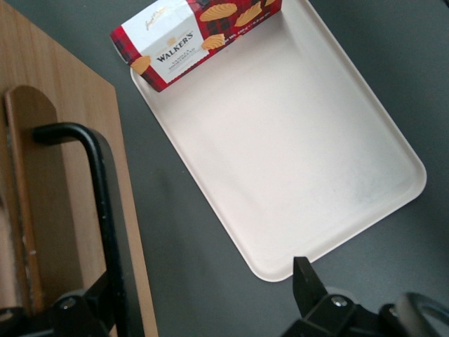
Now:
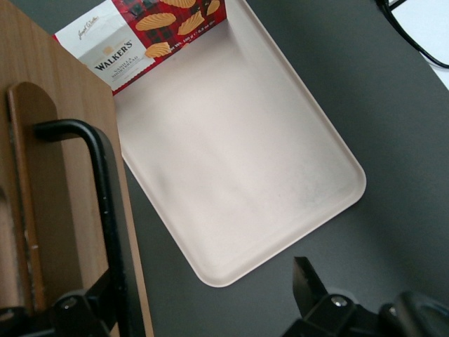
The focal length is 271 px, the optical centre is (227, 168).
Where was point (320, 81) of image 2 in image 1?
[378, 73]
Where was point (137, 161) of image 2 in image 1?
[189, 154]
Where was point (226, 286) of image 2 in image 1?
[281, 280]
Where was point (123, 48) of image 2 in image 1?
[184, 40]
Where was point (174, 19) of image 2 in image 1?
[235, 10]
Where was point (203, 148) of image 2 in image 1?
[256, 141]
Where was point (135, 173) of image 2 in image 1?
[187, 166]
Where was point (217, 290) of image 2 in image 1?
[271, 284]
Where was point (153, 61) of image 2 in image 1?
[207, 53]
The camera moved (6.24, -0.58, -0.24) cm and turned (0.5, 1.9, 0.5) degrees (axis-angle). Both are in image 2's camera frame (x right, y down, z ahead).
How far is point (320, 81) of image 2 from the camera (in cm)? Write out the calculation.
Match in image 1: (378, 73)
Lens distortion: small
Without the rotation = (378, 73) rotated by (-0.5, -1.9, -0.5) degrees = (365, 76)
Shift in x = 365 - 320 = 45 px
Pixels from centre = 365 - 227 = 138 px
Depth = (focal length · move right - pixels from centre · move ahead) / shift = (271 · 6.24 - 138 · (-0.24)) / 45 = (1691.04 - (-33.12)) / 45 = 1724.16 / 45 = 38.3 cm
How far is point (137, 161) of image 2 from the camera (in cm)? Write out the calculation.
Match in image 1: (189, 154)
Lens distortion: small
Without the rotation = (189, 154) rotated by (-0.5, -1.9, -0.5) degrees = (180, 157)
Shift in x = 180 - 137 = 43 px
Pixels from centre = 180 - 227 = -47 px
Depth = (focal length · move right - pixels from centre · move ahead) / shift = (271 · 6.24 - (-47) · (-0.24)) / 43 = (1691.04 - 11.28) / 43 = 1679.76 / 43 = 39.1 cm
